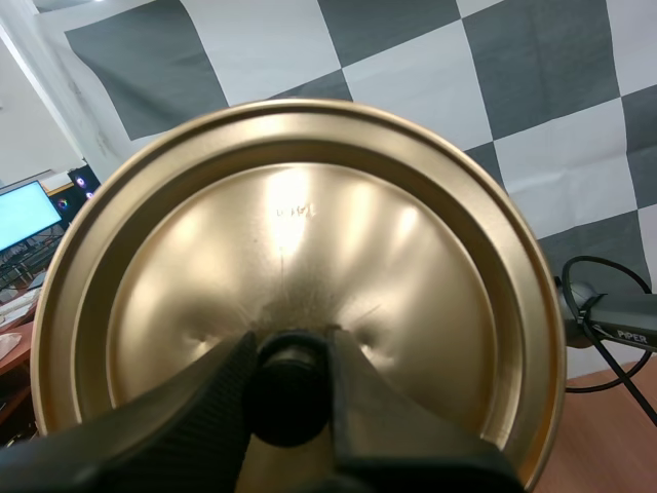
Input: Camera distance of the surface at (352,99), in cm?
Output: About 52.8cm.
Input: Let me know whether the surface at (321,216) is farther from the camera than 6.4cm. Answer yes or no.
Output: yes
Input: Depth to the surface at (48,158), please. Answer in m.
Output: 3.658m or so.
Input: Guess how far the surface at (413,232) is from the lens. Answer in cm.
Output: That's 15.1cm.
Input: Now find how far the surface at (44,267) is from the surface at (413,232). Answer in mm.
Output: About 3645mm, straight-line.
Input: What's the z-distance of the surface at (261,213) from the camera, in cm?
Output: Roughly 15.1cm from the viewpoint.
